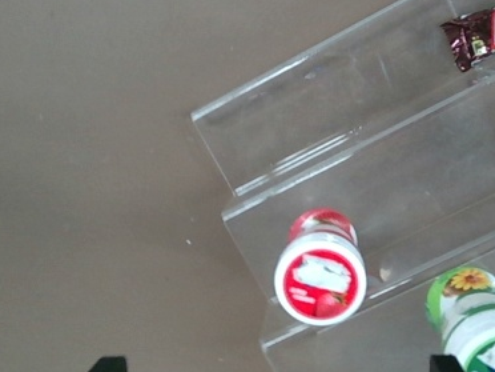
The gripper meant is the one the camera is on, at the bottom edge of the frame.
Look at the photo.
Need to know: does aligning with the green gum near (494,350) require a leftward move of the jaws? No
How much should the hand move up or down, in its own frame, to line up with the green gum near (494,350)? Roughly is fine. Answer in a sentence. The up/down move of the end effector in its own frame that lines it up with the green gum near (494,350) is 4 centimeters down.
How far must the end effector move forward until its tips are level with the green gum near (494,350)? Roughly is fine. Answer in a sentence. Counting only the direction the gripper points, the green gum near (494,350) is ahead of the jaw tips by 8 centimeters.
